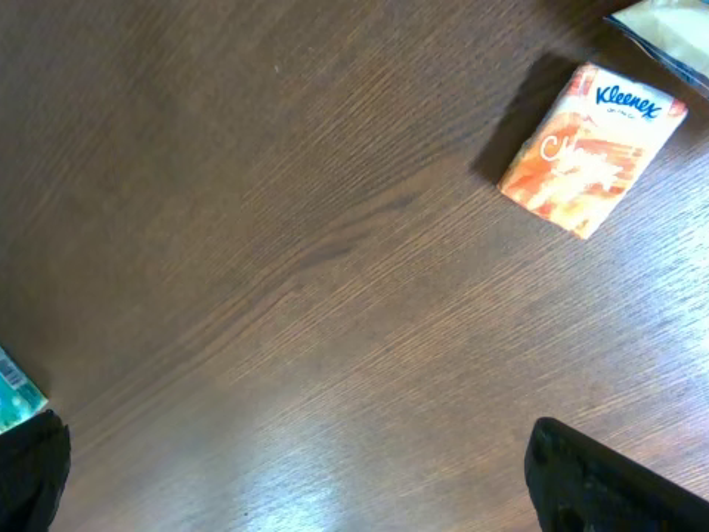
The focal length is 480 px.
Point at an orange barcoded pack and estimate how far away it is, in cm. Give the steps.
Pixel: (610, 124)
Edge pixels: (549, 117), (636, 178)
Size in the image = sqrt((636 - 549)**2 + (178 - 117)**2) = 106 px
Actual size ~ 5.2 cm
Distance = focal length * actual size / size in the image = 480 * 5.2 / 106 = 23.5 cm
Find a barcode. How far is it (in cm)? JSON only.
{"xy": [12, 376], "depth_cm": 43.0}
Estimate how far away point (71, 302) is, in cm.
39.8
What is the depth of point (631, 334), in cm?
29.0
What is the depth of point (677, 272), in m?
0.272
